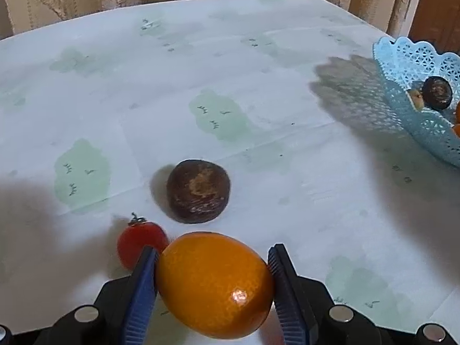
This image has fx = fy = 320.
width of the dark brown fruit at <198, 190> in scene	0.039 metres
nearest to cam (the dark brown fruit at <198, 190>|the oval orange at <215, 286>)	The oval orange
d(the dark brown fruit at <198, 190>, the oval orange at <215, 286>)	0.097 metres
